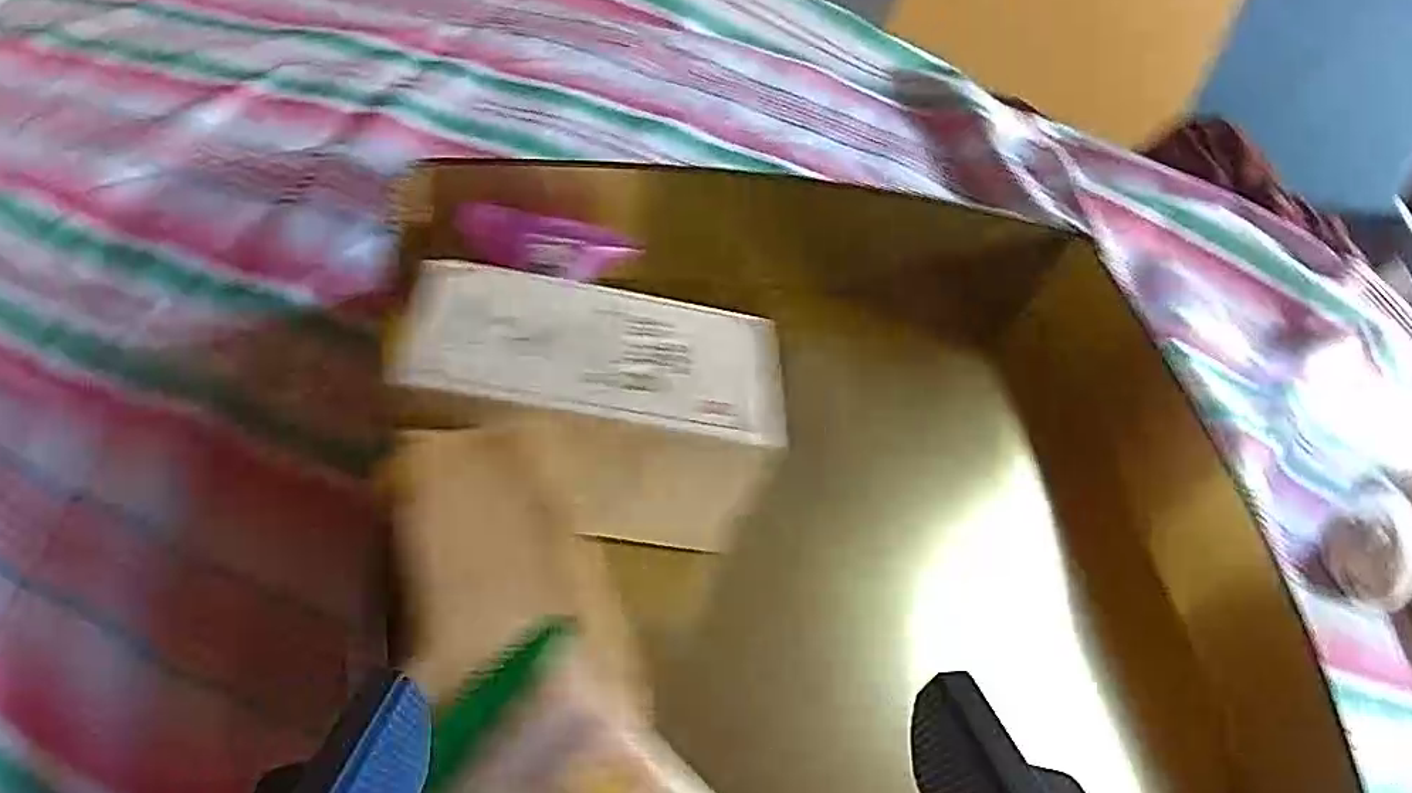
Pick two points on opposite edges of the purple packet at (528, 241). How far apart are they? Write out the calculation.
True size ≈ 6.1 cm
Endpoints: (454, 225), (625, 262)
Size in the image = sqrt((625 - 454)^2 + (262 - 225)^2) = 175 px
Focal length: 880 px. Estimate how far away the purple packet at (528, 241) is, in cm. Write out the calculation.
Distance from the camera = focal length * true size / size in the image = 880 * 6.1 / 175 = 30.7 cm
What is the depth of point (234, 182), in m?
0.327
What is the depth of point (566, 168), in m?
0.292
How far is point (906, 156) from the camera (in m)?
0.454
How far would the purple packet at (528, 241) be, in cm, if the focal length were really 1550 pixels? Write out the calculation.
Distance from the camera = focal length * true size / size in the image = 1550 * 6.1 / 175 = 54.0 cm
